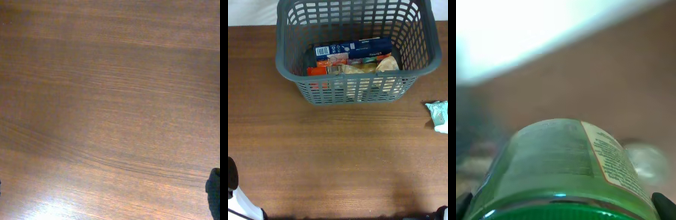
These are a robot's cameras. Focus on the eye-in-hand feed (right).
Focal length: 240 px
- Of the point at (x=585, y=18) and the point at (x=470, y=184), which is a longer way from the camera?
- the point at (x=585, y=18)
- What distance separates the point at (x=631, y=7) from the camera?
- ~0.577m
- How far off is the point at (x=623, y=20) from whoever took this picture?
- ~0.569m
